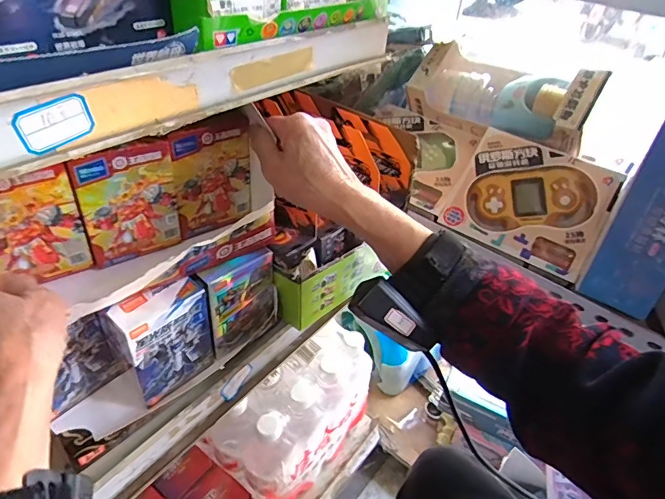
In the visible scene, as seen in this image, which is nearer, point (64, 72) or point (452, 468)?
point (64, 72)

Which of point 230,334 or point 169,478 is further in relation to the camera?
point 169,478

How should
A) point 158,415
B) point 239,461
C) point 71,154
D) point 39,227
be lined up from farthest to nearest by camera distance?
1. point 239,461
2. point 158,415
3. point 39,227
4. point 71,154

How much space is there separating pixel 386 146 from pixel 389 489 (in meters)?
0.699

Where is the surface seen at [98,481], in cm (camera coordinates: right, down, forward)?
(-17.9, 17.7, 34.7)

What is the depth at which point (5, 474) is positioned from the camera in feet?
0.695

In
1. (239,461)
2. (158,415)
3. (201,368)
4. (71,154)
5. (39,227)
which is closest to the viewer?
(71,154)

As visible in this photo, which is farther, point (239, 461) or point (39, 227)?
point (239, 461)

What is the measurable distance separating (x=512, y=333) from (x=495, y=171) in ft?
1.002

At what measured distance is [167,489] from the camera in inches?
23.87

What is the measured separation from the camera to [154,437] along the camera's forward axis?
385 mm

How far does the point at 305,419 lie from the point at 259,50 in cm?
48.3

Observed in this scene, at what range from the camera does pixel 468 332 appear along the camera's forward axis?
0.327 metres

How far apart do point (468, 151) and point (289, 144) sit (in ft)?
1.195

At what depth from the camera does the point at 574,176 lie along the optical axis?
1.745 ft

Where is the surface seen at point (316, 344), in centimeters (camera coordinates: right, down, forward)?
(-2.4, 14.2, 67.1)

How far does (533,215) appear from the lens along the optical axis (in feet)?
1.773

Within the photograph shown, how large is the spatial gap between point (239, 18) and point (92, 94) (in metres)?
0.127

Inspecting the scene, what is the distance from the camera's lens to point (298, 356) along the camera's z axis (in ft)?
2.148

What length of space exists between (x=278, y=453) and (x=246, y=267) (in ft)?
1.021

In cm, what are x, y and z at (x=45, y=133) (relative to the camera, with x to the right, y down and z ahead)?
(-15.9, -6.5, 24.8)

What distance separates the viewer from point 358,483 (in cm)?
86.5

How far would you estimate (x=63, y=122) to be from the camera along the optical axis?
0.829ft
